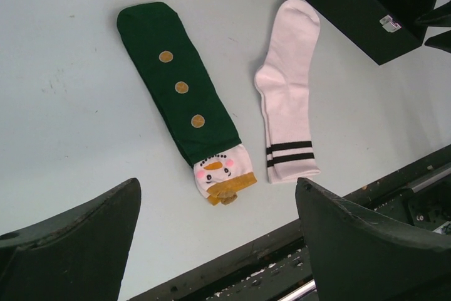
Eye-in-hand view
Q1. Which way, right or left in the camera's view, would the dark green sock at pixel (159, 46) move if kicked on the side turned toward the white sock at pixel (280, 78)?
A. right
B. left
A1. B. left

Q2. Suppose something hits the dark green sock at pixel (159, 46) on the side opposite the white sock at pixel (280, 78). Does the dark green sock at pixel (159, 46) move left or right in the image?
A. left
B. right
A2. B. right

